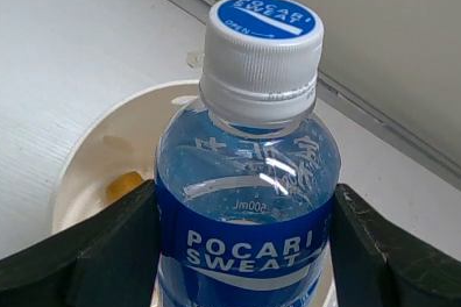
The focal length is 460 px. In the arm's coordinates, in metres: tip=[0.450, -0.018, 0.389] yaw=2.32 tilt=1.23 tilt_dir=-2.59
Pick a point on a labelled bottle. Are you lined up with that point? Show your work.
Labelled bottle: at (249, 163)
Where the gripper would land if it went straight down: (246, 193)
Offset right in the image ≈ -0.013 m
Offset up in the image ≈ 0.002 m
Image right, in the arm's axes = (cos(yaw), sin(yaw)) = (cos(2.32), sin(2.32)) = (-0.681, 0.732)
Image up, in the arm's axes = (-sin(yaw), cos(yaw)) = (-0.732, -0.681)
Move = offset right * image right + offset up * image up = -0.013 * (-0.681, 0.732) + 0.002 * (-0.732, -0.681) = (0.007, -0.011) m
Goal = tip + move = (0.450, -0.018) + (0.007, -0.011) = (0.457, -0.029) m
Length of the move = sqrt(0.007^2 + (-0.011)^2) = 0.013 m
Lined up (within 0.02 m)? 0.013 < 0.02, so yes
